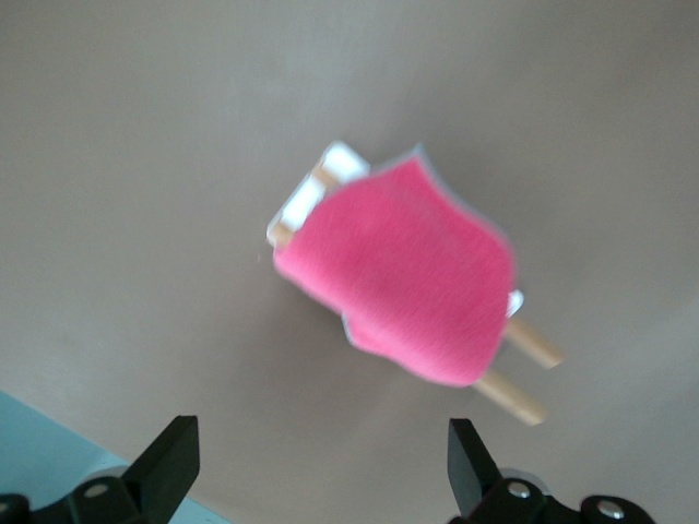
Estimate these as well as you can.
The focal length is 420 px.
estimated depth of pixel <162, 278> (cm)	38.4
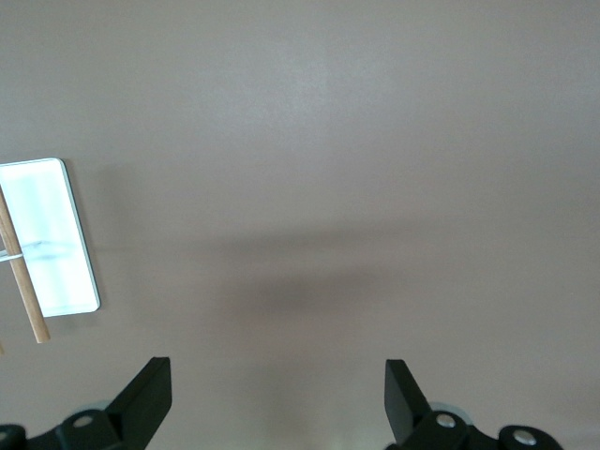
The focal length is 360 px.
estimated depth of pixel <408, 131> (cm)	51.0
